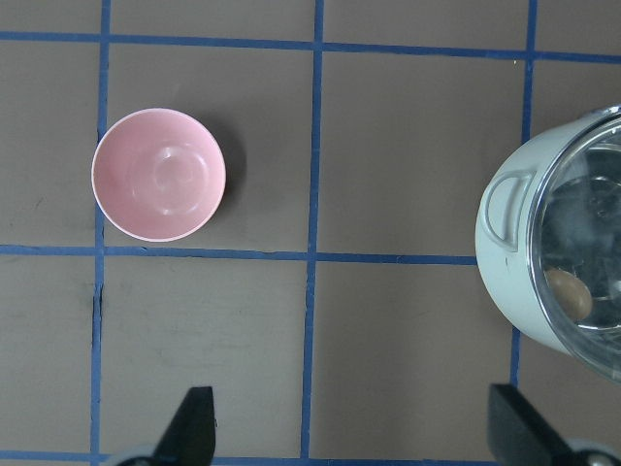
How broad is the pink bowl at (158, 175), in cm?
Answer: about 13 centimeters
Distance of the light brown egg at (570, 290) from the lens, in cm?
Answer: about 45 centimeters
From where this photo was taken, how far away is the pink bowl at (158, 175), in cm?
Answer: about 50 centimeters
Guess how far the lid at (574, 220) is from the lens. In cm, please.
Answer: about 48 centimeters
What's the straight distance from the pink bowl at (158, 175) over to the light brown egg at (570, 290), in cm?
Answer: about 45 centimeters
